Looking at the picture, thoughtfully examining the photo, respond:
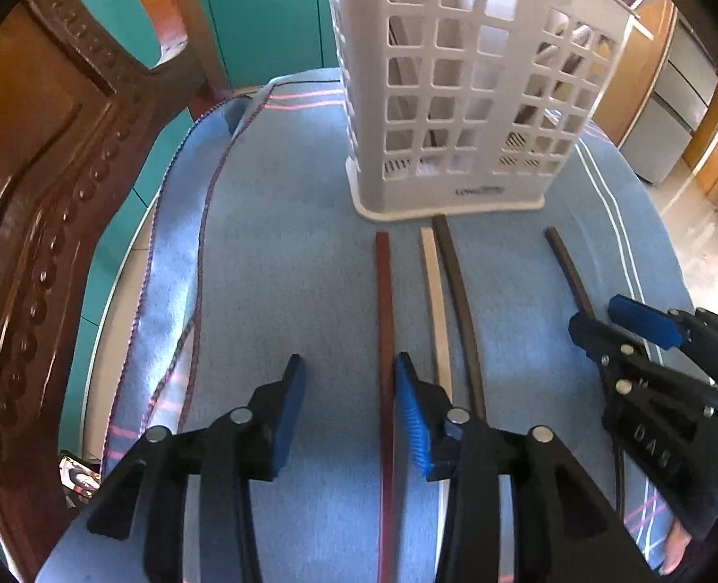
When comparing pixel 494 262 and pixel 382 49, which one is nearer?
pixel 382 49

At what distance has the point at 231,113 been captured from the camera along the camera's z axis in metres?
0.191

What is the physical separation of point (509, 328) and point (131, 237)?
89.1cm

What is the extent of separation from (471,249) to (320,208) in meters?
0.085

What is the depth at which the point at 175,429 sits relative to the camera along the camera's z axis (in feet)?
0.323

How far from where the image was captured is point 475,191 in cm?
14.6

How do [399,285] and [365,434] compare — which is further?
[399,285]

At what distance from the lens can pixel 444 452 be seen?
0.068 metres

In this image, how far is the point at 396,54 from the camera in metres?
0.075

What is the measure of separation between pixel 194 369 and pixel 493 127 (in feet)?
0.576

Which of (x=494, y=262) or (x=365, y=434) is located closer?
(x=365, y=434)

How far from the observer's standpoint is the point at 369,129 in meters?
0.107

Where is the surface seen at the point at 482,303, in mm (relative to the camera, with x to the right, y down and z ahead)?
(61, 6, 134)

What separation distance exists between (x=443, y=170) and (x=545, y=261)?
81 mm

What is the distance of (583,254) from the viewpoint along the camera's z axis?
0.146m

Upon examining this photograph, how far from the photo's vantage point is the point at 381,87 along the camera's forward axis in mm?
88

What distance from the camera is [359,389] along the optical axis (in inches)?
4.58

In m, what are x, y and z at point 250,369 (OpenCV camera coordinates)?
(-0.047, 0.034, 0.116)

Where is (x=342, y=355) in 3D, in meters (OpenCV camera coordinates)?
(-0.007, 0.027, 0.122)

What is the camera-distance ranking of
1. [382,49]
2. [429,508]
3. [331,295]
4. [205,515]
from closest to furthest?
[205,515], [382,49], [429,508], [331,295]

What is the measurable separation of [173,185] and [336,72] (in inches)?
6.90

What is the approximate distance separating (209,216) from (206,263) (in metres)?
0.032

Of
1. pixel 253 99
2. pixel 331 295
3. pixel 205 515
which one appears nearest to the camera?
pixel 205 515
